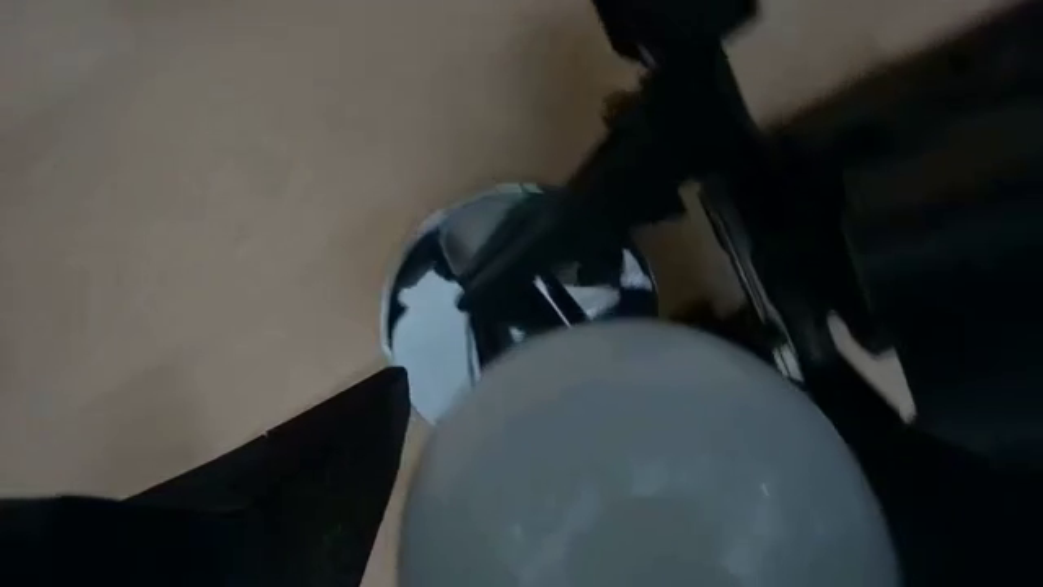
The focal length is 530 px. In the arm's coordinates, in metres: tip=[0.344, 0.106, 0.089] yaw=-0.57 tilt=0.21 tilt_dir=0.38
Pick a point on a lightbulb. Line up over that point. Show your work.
Lightbulb: at (652, 457)
Spot straight below the gripper: (573, 385)
Offset right in the image ≈ -0.001 m
Offset up in the image ≈ 0.009 m, ignoring height (the point only appears below the landing spot because of the viewpoint)
Image right, in the arm's axes = (cos(yaw), sin(yaw)) = (cos(-0.57), sin(-0.57)) = (0.842, -0.540)
Image up, in the arm's axes = (-sin(yaw), cos(yaw)) = (0.540, 0.842)
Move = offset right × image right + offset up × image up = -0.001 × (0.842, -0.540) + 0.009 × (0.540, 0.842) = (0.004, 0.008) m
New position = tip + move = (0.344, 0.106) + (0.004, 0.008) = (0.348, 0.114) m
Distance to move = √(0.004² + 0.008²) = 0.009 m
Lined up before the move (within 0.02 m)? 0.009 < 0.02, so yes
